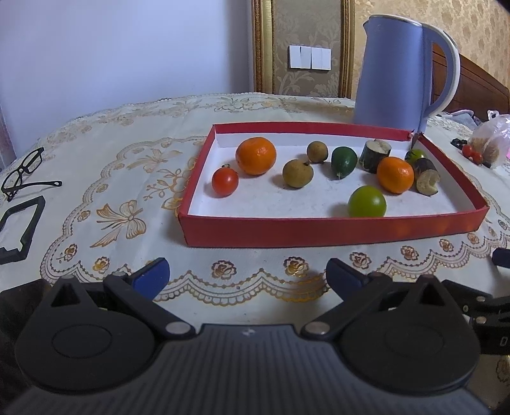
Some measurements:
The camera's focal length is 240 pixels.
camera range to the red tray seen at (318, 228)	16.3cm
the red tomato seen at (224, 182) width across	2.9cm
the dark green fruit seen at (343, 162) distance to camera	24.3cm
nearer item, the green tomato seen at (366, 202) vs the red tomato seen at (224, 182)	the green tomato
